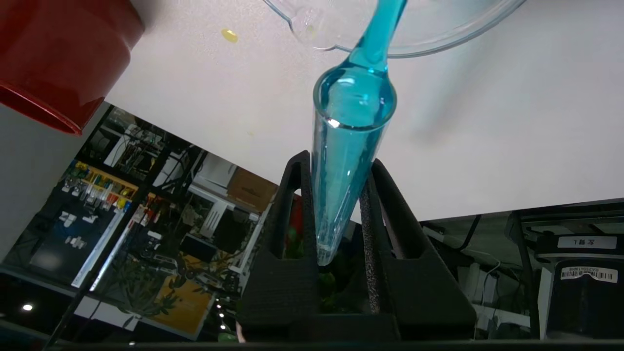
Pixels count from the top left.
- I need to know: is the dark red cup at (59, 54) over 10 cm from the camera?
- Yes.
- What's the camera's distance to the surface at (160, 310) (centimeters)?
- ~317.2 cm.
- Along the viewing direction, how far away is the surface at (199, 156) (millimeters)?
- ~2504 mm.
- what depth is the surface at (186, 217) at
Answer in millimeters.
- ~2681 mm.
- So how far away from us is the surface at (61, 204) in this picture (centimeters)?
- ~336.6 cm.
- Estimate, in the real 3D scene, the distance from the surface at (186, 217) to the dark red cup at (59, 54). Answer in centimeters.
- ~269.9 cm.
